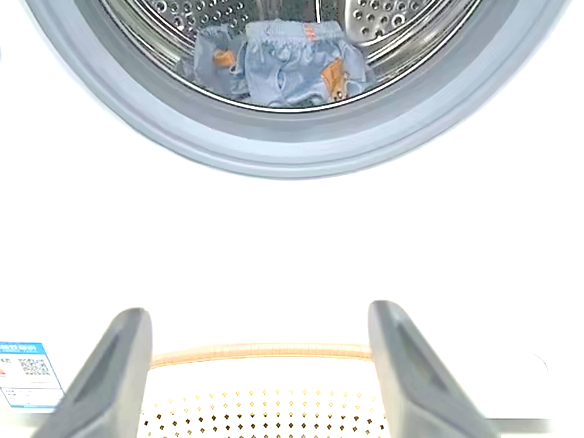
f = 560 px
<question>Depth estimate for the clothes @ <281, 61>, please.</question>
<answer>Around 456 millimetres</answer>
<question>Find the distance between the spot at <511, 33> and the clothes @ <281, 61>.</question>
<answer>Around 182 millimetres</answer>
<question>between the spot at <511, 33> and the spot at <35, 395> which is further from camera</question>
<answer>The spot at <35, 395></answer>
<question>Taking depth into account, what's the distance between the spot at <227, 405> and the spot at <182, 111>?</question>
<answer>Around 268 millimetres</answer>
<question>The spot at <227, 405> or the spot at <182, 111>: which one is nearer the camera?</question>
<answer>The spot at <182, 111></answer>
